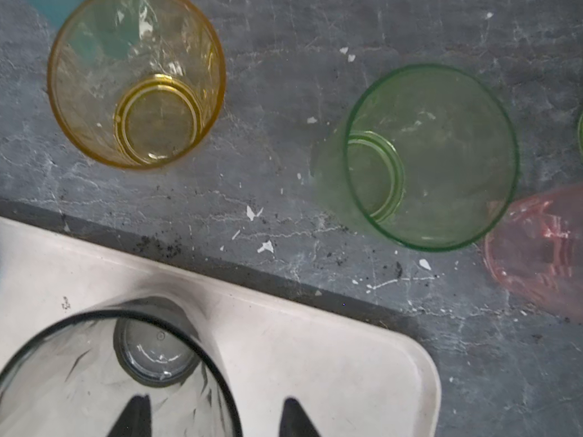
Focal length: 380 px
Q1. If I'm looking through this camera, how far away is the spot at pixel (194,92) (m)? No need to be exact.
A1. 0.25

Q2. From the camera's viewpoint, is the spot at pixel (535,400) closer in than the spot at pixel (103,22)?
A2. No.

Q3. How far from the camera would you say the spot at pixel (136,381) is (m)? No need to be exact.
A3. 0.24

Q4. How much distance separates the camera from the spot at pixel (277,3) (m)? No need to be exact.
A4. 0.27

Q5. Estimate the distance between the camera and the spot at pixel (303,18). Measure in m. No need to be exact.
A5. 0.28

